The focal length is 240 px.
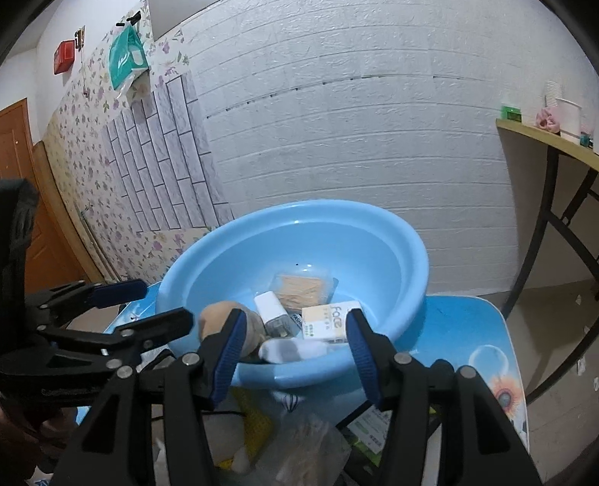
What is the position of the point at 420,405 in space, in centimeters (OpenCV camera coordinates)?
(3.5, 4.6, 4.9)

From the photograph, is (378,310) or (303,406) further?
(378,310)

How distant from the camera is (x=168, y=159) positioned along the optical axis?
28.96 inches

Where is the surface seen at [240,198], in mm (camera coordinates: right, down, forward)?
(-197, -151, 758)

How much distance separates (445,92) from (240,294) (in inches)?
26.01

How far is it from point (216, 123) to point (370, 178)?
0.493 m

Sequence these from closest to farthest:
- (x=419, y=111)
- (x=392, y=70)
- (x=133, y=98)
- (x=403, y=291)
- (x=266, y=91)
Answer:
(x=403, y=291) → (x=392, y=70) → (x=419, y=111) → (x=266, y=91) → (x=133, y=98)

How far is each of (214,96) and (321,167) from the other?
1.304 ft

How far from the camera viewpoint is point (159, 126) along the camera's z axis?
66.3 centimetres

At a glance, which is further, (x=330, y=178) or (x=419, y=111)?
(x=330, y=178)

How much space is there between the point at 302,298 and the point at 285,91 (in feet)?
1.797

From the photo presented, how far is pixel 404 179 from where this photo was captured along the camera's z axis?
59.2 cm

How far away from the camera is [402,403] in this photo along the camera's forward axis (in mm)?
51

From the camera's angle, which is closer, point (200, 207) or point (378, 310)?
point (378, 310)

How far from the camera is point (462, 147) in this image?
0.489 m

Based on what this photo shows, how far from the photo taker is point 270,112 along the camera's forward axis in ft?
1.903

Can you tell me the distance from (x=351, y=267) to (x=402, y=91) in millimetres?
500

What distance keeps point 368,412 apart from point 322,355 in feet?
0.251

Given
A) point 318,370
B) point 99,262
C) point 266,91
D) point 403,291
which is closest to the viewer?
point 318,370

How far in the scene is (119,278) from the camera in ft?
3.533

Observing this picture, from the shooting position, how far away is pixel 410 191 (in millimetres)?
606

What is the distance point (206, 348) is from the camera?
79 mm

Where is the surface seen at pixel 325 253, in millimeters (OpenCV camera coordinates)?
(34, 13, 300)
